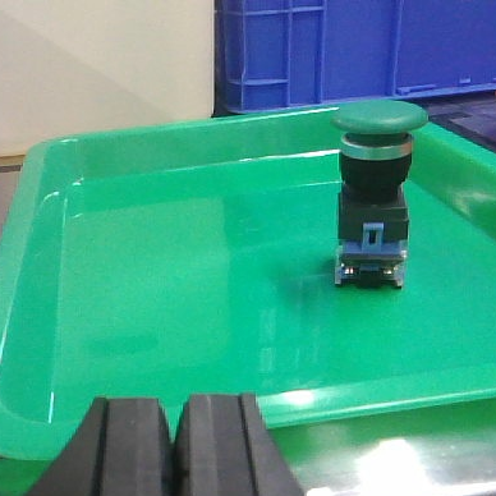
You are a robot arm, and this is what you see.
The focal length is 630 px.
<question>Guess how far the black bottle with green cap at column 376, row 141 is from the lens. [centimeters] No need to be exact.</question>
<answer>26</answer>
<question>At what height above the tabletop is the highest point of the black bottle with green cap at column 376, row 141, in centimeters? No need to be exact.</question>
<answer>7</answer>
